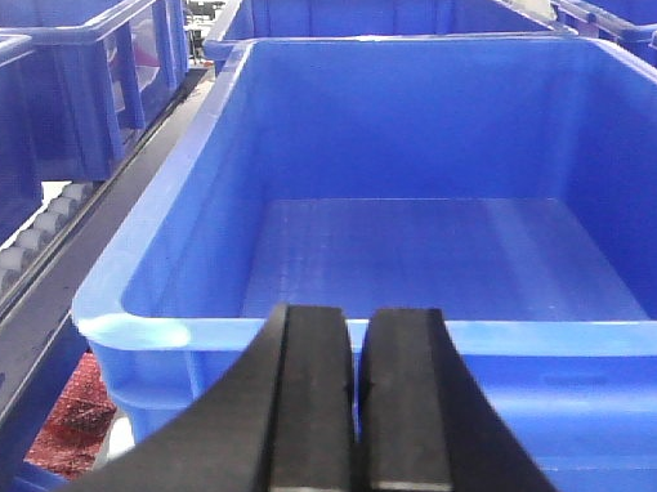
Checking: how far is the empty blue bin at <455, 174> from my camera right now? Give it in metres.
0.621 m

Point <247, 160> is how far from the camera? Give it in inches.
20.4 in

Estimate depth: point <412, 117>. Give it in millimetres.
595 mm

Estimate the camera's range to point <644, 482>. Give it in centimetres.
21.8 cm

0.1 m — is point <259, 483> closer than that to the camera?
Yep

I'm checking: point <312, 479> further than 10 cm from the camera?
Nope

